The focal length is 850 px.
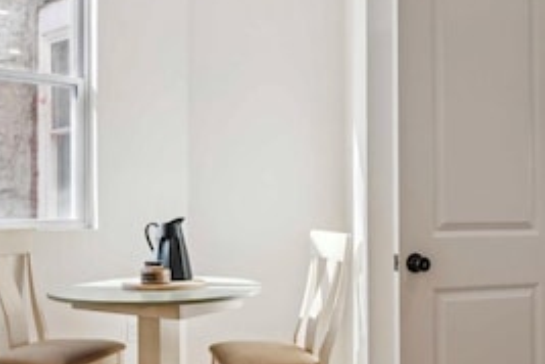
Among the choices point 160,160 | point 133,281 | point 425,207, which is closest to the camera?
point 425,207

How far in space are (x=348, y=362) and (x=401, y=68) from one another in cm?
215

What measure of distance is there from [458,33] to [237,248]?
2276mm

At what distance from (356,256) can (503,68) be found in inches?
43.9

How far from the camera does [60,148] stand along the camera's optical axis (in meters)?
4.36

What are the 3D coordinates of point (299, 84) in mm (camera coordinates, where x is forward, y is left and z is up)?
(4792, -151, 541)

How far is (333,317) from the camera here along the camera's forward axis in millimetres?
3478

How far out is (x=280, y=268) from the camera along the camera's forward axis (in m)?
4.76

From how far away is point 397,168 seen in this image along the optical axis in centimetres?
275

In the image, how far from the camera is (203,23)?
15.8 feet

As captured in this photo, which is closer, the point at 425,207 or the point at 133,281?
the point at 425,207

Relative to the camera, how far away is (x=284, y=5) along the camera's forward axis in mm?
4809

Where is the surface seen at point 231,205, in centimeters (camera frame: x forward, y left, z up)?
(478, 23, -13)

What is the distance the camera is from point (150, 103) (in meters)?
4.63

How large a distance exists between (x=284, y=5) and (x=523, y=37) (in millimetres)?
2108

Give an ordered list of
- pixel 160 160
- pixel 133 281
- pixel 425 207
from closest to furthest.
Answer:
pixel 425 207 → pixel 133 281 → pixel 160 160

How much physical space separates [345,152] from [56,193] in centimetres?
155

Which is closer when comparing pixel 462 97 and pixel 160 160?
pixel 462 97

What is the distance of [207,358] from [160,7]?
6.40 ft

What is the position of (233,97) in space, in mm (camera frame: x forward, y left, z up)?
(4811, 216, 474)

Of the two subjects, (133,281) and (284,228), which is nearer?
(133,281)

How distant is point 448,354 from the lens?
278 cm

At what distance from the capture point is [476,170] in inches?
112
